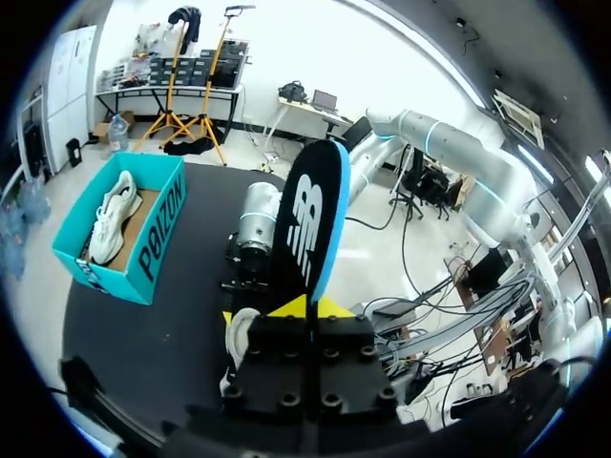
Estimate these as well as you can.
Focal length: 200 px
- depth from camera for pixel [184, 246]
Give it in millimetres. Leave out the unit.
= 486
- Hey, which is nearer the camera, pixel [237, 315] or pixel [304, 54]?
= pixel [237, 315]
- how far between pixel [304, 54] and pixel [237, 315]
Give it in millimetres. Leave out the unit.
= 3211
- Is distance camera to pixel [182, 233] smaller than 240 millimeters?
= nope
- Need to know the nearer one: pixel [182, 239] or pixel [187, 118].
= pixel [182, 239]
